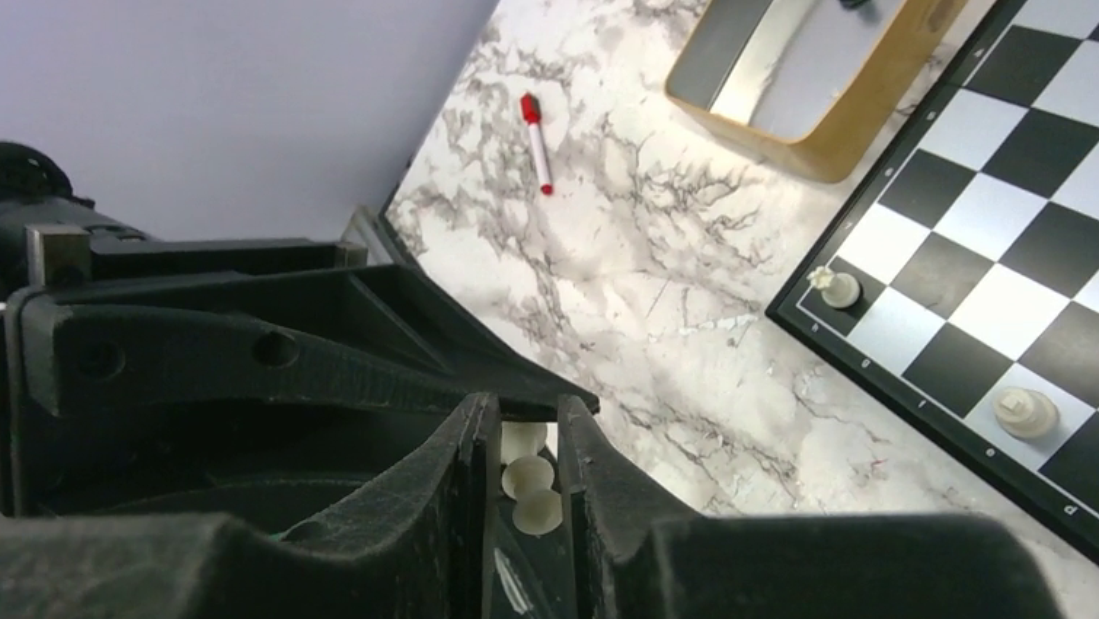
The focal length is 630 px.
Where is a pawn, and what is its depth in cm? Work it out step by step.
Pixel: (1028, 417)
Opposite edges: (1025, 389), (1025, 439)
Size in the image = 439 − 389 = 50 px
Real size ≈ 2.0 cm
Depth = focal length × real size / size in the image = 630 × 2.0 / 50 = 25.2 cm
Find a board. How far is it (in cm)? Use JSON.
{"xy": [993, 235], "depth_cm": 27.7}
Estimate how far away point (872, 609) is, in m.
0.031
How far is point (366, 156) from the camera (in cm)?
73.3
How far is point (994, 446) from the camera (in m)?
0.260
